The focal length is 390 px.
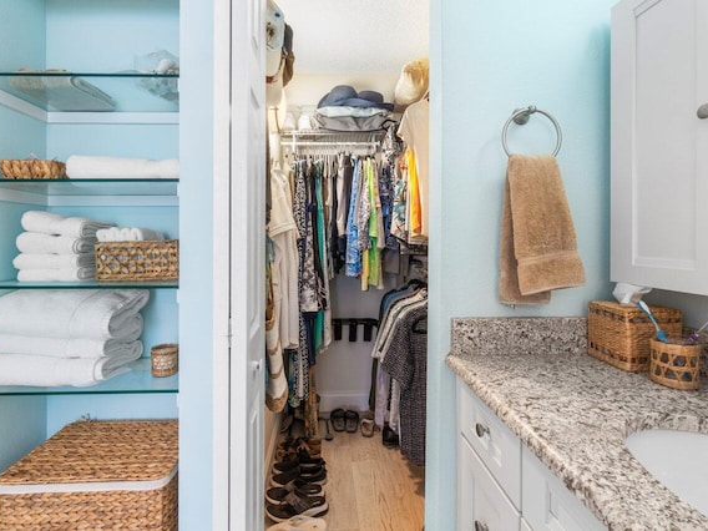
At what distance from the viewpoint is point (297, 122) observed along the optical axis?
2.73 m

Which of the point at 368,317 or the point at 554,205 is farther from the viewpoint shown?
the point at 368,317

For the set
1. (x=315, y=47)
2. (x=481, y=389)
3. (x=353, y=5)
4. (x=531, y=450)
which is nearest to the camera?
(x=531, y=450)

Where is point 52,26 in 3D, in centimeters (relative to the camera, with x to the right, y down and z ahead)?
(-90, -71, 115)

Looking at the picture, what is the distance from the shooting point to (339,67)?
2.75m

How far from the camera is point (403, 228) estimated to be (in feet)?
6.87

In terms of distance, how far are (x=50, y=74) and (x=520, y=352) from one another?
1501 mm

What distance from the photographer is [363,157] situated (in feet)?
8.58

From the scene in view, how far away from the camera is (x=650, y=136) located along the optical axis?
1.00 metres

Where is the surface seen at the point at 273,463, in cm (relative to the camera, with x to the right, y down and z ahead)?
(-47, 114, 225)

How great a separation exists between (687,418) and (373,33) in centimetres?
231

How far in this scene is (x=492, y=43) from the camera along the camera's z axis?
3.97 feet

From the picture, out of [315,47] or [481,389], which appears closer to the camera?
[481,389]

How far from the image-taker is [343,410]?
293 cm

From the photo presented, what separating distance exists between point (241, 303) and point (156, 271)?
303mm

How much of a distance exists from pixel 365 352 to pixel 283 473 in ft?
3.87

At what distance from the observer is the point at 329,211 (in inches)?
99.4

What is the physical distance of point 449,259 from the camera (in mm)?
1228

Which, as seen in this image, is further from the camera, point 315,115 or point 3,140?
point 315,115

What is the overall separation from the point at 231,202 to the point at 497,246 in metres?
0.82

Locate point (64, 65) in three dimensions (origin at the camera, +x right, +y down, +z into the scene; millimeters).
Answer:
(-874, -603, 1164)

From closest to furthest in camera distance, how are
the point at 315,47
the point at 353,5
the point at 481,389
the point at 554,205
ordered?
the point at 481,389
the point at 554,205
the point at 353,5
the point at 315,47

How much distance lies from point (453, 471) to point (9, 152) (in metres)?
1.60
